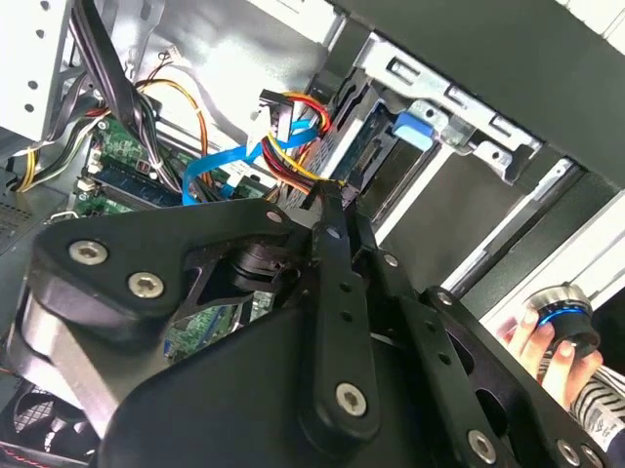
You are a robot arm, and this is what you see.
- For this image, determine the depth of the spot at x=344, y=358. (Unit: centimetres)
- The spot at x=344, y=358 sits about 7.0 cm away.
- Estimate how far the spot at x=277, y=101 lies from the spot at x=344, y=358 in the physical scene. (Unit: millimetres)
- Just about 127 mm.
